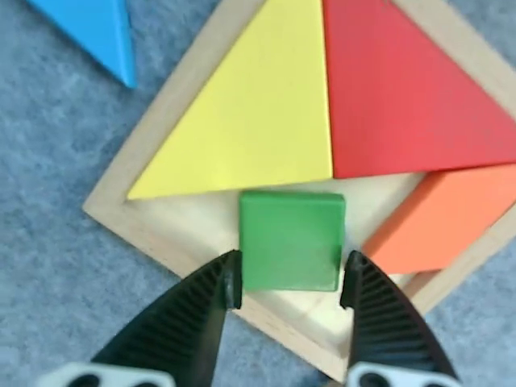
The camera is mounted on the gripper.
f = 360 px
Suppose the green square gets towed away from the red triangle located at column 402, row 88. Which side of the green square is at the front, right or left?

left

If the red triangle located at column 402, row 88 slid into the green square, which way would the green square get knocked from the camera's view, left or right?

left

